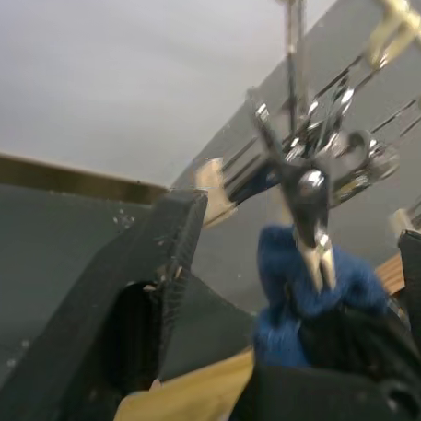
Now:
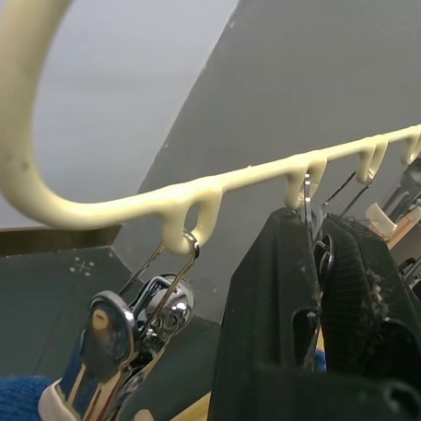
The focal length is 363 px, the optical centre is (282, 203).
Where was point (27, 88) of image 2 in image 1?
moved
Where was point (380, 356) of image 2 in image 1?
on the gripper
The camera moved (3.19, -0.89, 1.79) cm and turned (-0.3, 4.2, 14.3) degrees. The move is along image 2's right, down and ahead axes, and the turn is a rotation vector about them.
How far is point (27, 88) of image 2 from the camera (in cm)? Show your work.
Match in image 1: it moved, so can't triangulate
Estimated depth ≈ 7.1 cm
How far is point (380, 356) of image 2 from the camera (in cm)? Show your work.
Match in image 1: it moves with the camera, so can't triangulate
Estimated depth ≈ 6.5 cm
